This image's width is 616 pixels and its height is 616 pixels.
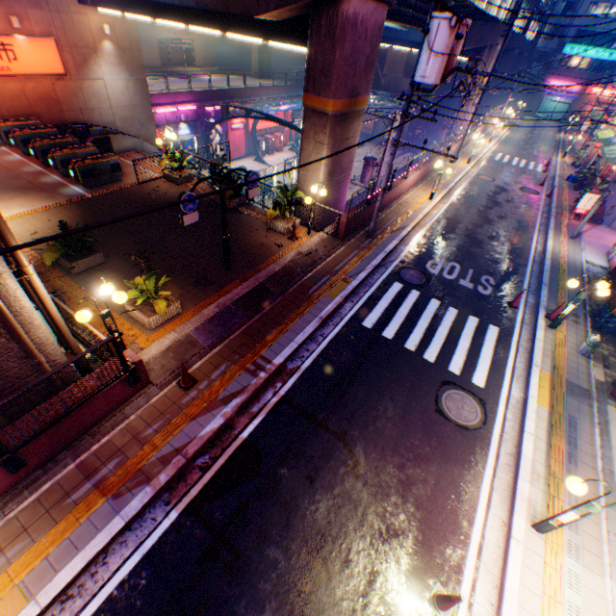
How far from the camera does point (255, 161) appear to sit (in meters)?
37.9

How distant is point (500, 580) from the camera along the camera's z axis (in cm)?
577

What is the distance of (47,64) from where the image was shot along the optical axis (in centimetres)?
1688

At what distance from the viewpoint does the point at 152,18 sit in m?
14.9

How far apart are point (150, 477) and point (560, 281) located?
16902 millimetres

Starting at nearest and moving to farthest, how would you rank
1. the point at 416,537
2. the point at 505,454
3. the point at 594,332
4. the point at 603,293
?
1. the point at 416,537
2. the point at 505,454
3. the point at 603,293
4. the point at 594,332

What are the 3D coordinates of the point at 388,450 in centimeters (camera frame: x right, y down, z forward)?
(193, 344, 740)

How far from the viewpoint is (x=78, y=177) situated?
14.1m

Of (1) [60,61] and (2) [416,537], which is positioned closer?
(2) [416,537]

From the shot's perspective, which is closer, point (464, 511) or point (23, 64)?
point (464, 511)

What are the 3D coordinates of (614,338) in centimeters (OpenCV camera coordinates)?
(1122, 111, 1127)

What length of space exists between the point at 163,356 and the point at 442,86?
64.3 meters

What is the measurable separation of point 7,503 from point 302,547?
5460 millimetres

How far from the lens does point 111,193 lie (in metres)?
14.4

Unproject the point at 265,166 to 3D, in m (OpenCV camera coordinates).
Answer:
(-5.15, -16.95, 37.03)

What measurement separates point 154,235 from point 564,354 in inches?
610

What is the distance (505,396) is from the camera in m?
9.01

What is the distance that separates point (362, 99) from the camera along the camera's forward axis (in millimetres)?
12898

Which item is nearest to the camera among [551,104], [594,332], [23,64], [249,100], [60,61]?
[594,332]

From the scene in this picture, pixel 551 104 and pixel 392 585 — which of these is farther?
pixel 551 104

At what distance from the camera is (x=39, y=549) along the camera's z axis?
5230mm

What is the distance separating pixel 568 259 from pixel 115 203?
21864mm

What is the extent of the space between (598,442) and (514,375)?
7.81 ft
